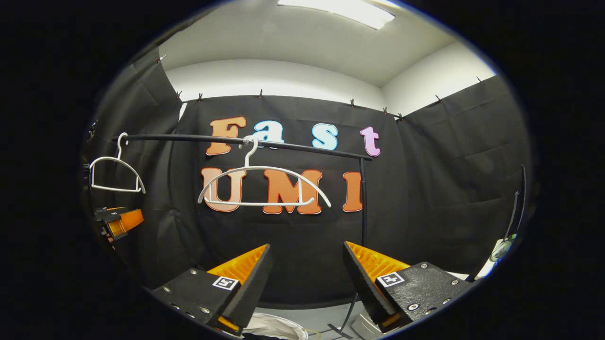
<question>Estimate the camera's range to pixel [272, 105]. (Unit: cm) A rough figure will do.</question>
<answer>~107cm</answer>
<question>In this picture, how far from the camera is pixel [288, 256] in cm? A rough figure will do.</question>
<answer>~86cm</answer>
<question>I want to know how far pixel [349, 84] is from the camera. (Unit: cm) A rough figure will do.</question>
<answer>~192cm</answer>
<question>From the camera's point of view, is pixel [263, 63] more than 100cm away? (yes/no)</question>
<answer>yes</answer>
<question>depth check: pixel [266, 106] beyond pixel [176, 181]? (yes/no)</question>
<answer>yes</answer>
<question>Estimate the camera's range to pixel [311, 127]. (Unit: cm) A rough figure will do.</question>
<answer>~108cm</answer>
